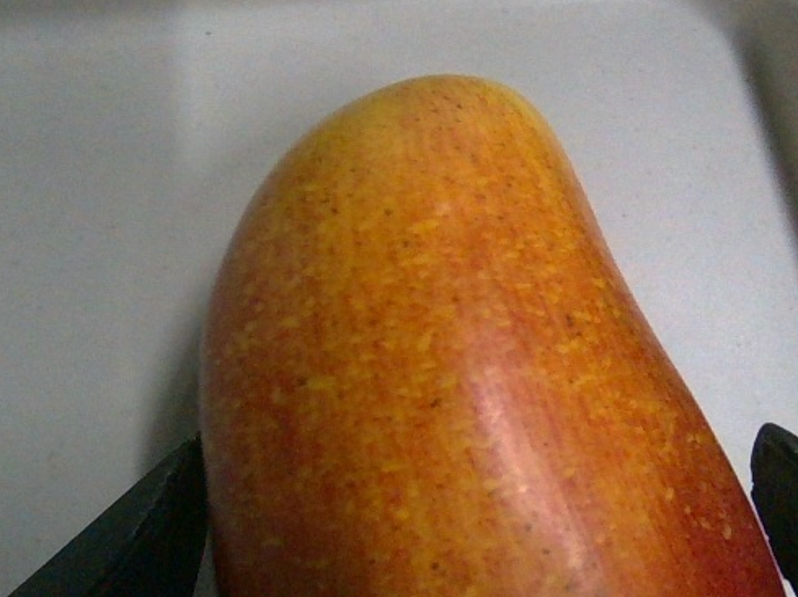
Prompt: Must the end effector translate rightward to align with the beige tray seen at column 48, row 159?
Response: No

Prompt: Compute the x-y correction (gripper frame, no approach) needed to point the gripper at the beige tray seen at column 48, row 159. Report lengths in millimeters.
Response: The gripper should go 79 millimeters to the left and 34 millimeters up.

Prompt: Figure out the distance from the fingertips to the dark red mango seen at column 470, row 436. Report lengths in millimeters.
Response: The gap is 40 millimeters.

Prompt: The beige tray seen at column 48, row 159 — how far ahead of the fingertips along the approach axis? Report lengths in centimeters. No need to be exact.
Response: I'd say 5 centimeters.

